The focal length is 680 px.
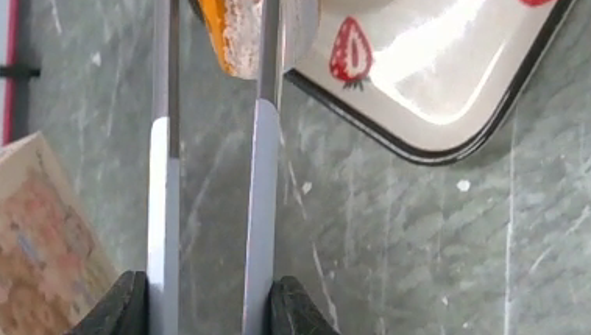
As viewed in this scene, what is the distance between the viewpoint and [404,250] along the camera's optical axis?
41.2 cm

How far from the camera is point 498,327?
0.38m

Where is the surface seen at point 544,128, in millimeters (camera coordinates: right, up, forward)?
(126, 19, 356)

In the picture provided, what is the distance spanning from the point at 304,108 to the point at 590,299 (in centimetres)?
20.7

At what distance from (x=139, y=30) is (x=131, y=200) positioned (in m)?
0.14

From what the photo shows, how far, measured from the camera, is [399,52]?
402 millimetres

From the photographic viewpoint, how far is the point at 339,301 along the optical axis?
0.45 meters

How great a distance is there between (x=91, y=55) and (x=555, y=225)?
0.43 metres

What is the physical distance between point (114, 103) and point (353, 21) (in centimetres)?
25.9

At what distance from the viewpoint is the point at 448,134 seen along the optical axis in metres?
0.38

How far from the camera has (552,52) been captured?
0.35m

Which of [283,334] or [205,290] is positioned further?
[205,290]

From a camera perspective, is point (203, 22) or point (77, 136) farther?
point (77, 136)

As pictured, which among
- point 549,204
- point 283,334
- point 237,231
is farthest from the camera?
point 237,231

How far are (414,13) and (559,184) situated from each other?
12.4cm

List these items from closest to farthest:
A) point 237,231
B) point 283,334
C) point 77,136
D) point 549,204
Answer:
point 283,334 → point 549,204 → point 237,231 → point 77,136

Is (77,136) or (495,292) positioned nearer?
(495,292)

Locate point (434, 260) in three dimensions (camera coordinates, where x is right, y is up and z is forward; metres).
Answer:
(0.080, -0.055, 0.400)

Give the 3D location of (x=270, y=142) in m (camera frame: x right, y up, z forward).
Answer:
(-0.006, 0.005, 0.153)

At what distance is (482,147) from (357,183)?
0.290 feet

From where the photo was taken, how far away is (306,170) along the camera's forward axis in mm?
456

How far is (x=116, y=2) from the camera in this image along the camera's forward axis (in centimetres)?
57.8

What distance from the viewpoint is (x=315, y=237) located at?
0.46m
